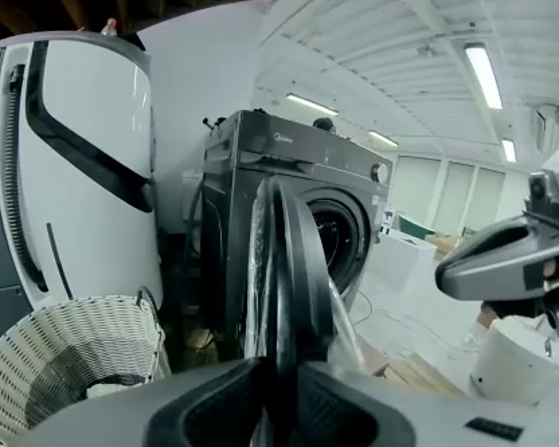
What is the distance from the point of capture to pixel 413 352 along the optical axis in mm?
1258

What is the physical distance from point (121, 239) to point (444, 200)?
20.773ft

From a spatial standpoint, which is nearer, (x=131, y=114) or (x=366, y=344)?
(x=131, y=114)

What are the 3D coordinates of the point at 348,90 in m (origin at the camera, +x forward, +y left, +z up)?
(3.451, -1.262, 2.488)

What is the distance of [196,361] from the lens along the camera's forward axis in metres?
0.645

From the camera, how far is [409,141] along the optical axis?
481.0 cm

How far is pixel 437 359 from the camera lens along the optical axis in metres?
1.191

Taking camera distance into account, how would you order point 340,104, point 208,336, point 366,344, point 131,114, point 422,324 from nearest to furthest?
point 131,114 → point 208,336 → point 366,344 → point 422,324 → point 340,104

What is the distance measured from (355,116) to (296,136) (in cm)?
488.9

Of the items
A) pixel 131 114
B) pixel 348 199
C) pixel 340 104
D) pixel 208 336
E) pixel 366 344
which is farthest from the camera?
pixel 340 104

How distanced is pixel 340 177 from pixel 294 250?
531 mm

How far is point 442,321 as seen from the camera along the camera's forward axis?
1.730 meters

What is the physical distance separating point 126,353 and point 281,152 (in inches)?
26.95

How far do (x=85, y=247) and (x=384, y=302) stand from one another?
7.880 feet

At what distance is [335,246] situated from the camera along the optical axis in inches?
29.74

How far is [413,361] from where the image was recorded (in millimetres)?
1037

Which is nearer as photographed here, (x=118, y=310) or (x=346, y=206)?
(x=118, y=310)

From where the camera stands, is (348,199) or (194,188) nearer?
(348,199)

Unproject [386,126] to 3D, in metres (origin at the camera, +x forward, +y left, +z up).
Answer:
(4.537, -2.549, 2.406)

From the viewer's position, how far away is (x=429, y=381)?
864mm

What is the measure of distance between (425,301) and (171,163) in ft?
10.289

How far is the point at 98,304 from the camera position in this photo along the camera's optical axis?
0.369m

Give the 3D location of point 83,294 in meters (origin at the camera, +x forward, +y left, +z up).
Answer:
(0.357, 0.484, -0.154)
